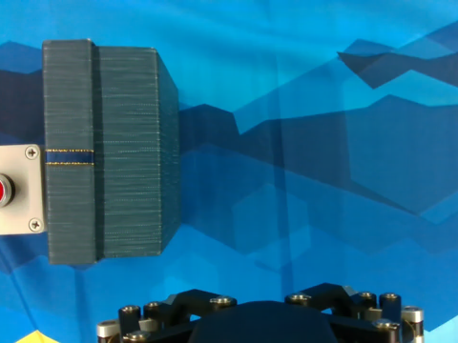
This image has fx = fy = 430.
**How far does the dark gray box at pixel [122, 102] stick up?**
About 149 mm.

